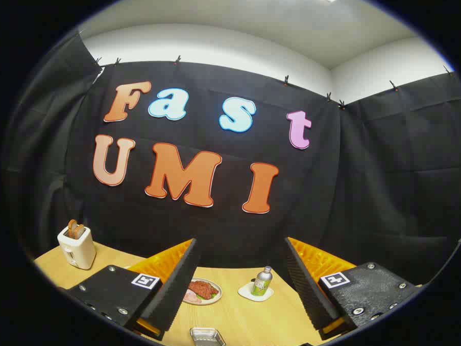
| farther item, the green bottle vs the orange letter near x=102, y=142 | orange letter |
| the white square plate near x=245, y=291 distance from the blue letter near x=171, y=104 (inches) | 44.2 |
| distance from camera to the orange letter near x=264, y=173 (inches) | 34.5 |
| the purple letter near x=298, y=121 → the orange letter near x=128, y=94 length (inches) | 42.2 |
